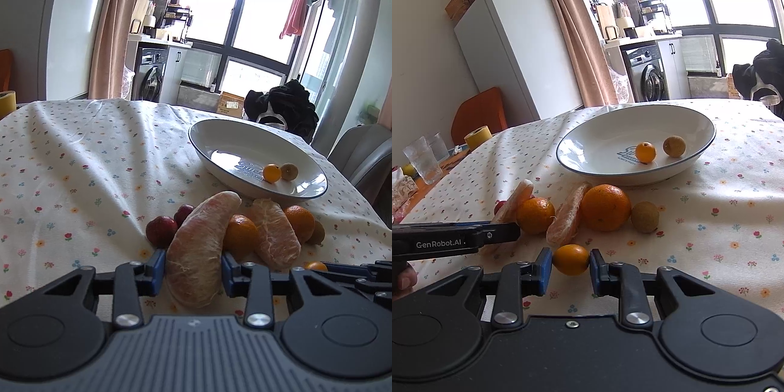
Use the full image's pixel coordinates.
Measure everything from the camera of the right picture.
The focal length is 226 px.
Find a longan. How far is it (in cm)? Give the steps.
Location: (645, 217)
Edges: (645, 201), (645, 233)
Apparent span = 233 - 201 = 32 px
True span ~ 2.7 cm
Depth = focal length * true span / apparent span = 226 * 2.7 / 32 = 19.1 cm
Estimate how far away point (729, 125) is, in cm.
27.6
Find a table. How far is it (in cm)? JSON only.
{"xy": [747, 211], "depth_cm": 15.3}
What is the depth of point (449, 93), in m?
1.173
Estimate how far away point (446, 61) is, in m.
1.076
